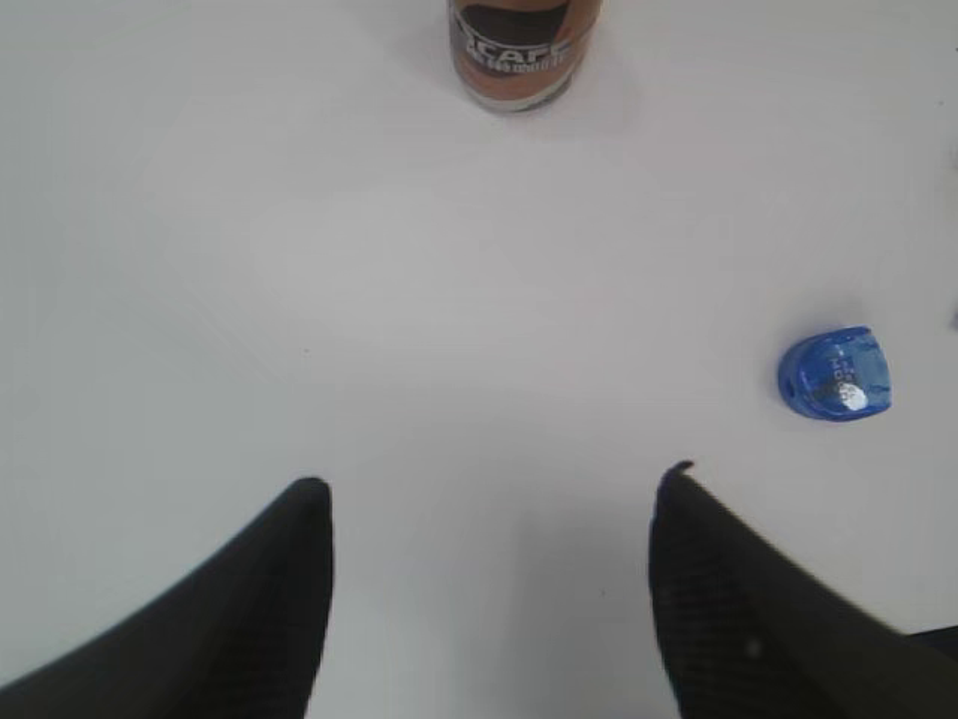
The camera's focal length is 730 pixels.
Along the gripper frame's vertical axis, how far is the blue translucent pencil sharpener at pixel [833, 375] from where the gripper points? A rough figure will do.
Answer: 0.05 meters down
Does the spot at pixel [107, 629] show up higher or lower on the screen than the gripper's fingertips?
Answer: Lower
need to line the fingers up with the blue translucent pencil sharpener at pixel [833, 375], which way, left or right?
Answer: Right
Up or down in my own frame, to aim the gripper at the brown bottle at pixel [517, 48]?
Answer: Up
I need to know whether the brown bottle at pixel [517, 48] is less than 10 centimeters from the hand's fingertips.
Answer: No
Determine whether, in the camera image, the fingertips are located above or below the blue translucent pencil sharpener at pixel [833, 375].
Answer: Below
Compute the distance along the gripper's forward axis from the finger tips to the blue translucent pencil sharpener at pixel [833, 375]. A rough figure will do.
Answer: 0.17 meters
